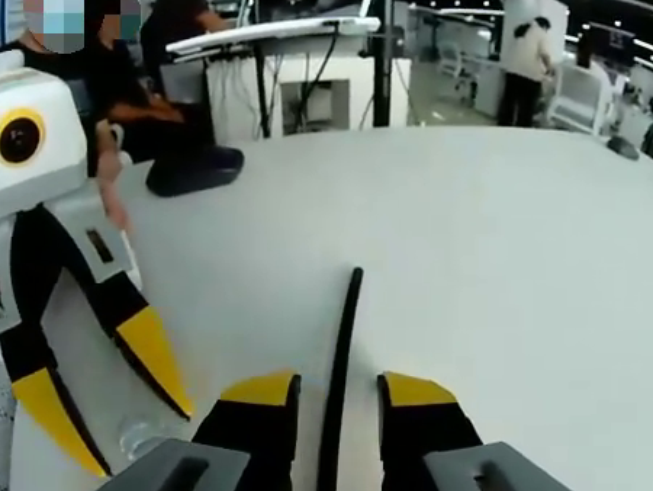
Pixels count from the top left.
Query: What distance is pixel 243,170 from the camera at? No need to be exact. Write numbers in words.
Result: Twelve inches
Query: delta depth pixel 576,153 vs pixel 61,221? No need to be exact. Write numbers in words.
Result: Eleven inches
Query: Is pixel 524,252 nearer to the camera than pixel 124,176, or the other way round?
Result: Pixel 524,252
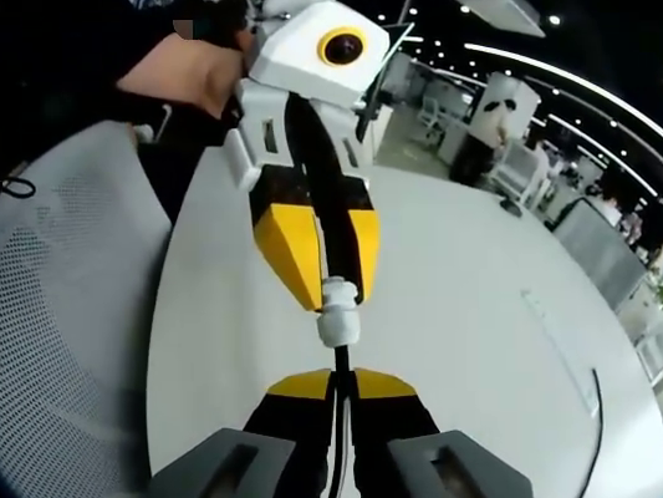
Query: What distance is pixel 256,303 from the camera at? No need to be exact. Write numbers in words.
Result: Ten inches
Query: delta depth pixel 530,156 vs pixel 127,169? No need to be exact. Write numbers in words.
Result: Seventy-one inches
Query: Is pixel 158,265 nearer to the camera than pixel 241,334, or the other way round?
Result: Pixel 241,334
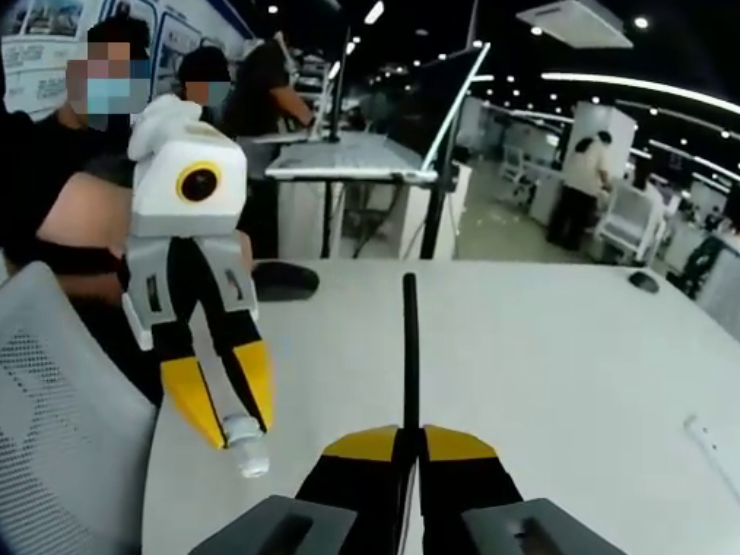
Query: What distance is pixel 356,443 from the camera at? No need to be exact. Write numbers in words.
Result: Three inches
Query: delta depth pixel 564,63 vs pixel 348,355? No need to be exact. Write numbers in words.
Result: One hundred eight inches
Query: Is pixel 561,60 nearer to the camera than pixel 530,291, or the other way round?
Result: Pixel 530,291
